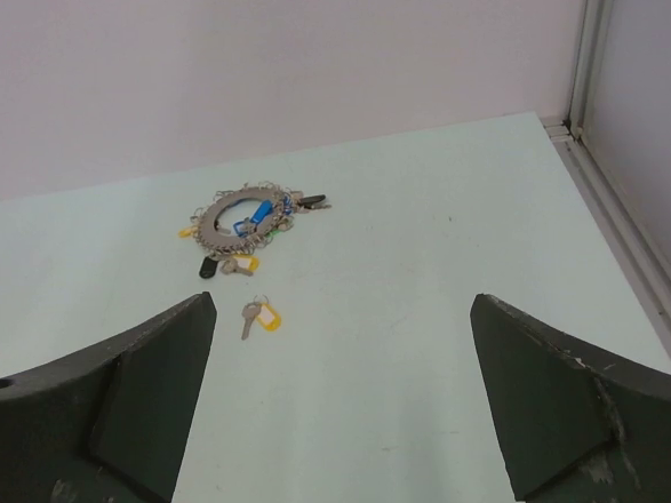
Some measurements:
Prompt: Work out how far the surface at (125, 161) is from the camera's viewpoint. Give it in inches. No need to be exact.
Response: 33 inches

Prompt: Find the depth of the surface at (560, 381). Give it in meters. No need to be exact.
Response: 0.09 meters

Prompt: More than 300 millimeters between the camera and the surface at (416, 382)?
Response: Yes

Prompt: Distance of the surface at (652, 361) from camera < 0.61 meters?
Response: Yes

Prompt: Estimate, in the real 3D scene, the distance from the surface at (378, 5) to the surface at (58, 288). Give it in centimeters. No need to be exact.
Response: 63 centimeters

